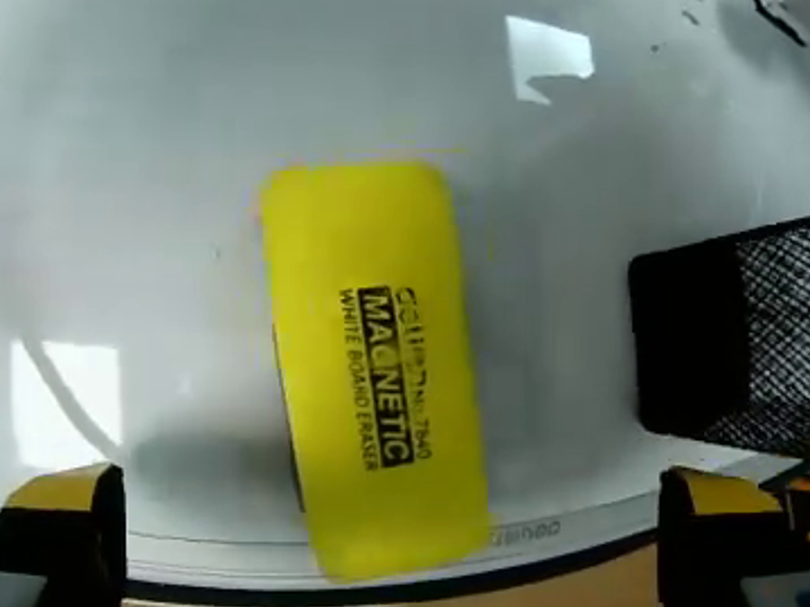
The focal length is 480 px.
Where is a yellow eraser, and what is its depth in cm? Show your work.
Location: (363, 243)
Edges: (281, 379), (469, 358)
Size in the image = √((469 − 281)² + (379 − 358)²) = 189 px
Real size ≈ 4.8 cm
Depth = focal length × real size / size in the image = 480 × 4.8 / 189 = 12.2 cm
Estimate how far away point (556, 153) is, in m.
0.165
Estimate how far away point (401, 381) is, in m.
0.116
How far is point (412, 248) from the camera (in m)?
0.120
